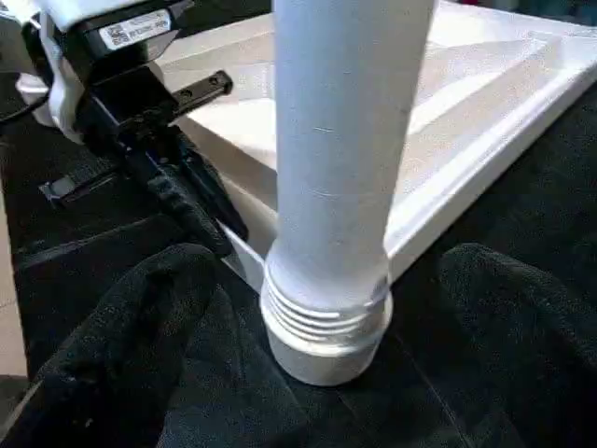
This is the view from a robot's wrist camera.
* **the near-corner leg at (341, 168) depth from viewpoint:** 98 millimetres.
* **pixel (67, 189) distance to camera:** 221 millimetres.
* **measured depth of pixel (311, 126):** 92 millimetres.
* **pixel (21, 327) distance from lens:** 192 millimetres.
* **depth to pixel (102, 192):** 280 millimetres.
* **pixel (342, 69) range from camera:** 81 millimetres.
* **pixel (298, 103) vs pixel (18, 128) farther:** Pixel (18, 128).
